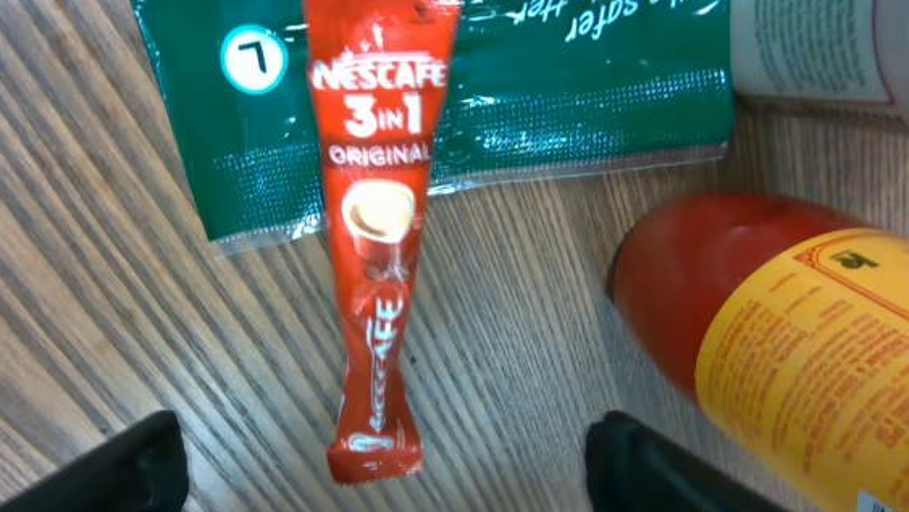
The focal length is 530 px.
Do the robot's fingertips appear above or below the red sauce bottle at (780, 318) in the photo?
The robot's fingertips appear below the red sauce bottle at (780, 318) in the photo.

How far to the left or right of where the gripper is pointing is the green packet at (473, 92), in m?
From here, 0.021 metres to the right.

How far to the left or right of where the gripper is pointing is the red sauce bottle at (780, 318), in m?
From here, 0.082 metres to the right.

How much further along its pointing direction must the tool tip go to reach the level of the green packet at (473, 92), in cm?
About 6.6 centimetres, forward only.

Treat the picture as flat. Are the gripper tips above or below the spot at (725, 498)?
The gripper tips appear above the spot at (725, 498) in the picture.

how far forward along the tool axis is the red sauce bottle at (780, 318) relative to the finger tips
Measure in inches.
Roughly 0.8 inches ahead of the tips.

